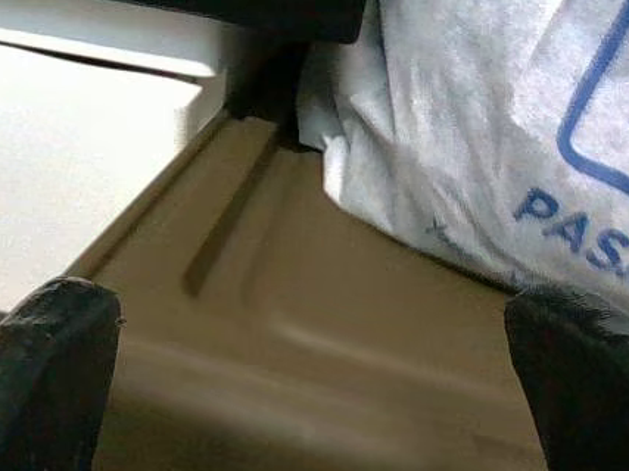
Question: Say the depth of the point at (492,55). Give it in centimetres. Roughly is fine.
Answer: 21 centimetres

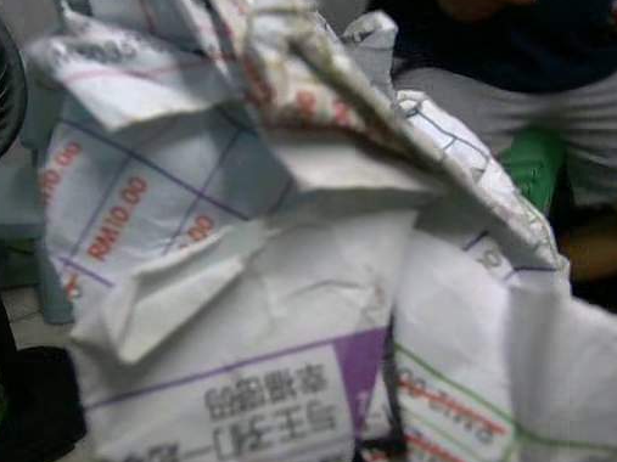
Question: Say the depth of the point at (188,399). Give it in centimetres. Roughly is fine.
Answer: 5 centimetres

